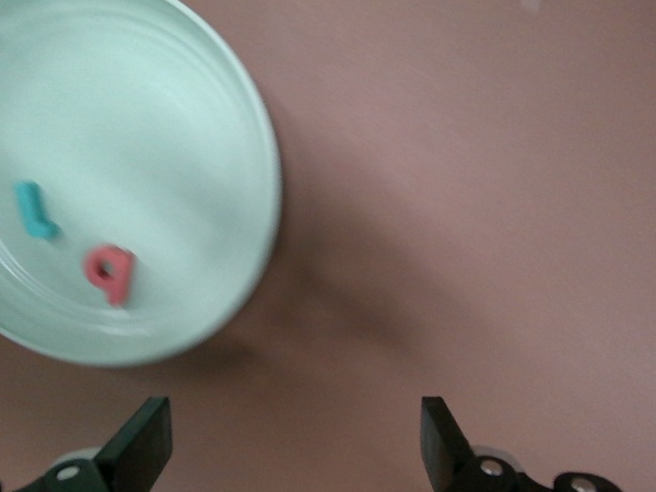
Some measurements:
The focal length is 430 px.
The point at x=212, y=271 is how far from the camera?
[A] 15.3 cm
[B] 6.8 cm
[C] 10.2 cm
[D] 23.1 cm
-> D
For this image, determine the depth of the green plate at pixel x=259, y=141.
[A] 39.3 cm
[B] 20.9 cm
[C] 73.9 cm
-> B
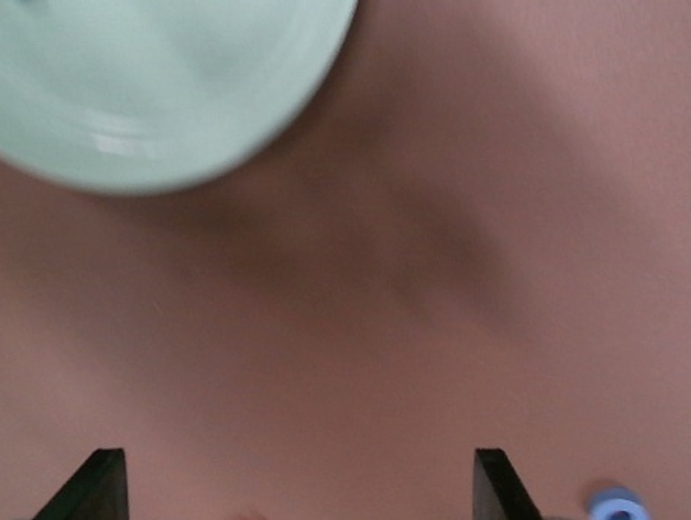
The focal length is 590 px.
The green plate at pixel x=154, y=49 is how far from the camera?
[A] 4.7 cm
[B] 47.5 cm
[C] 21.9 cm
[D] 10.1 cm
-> C
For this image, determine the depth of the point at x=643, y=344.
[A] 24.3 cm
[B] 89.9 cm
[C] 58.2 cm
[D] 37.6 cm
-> A
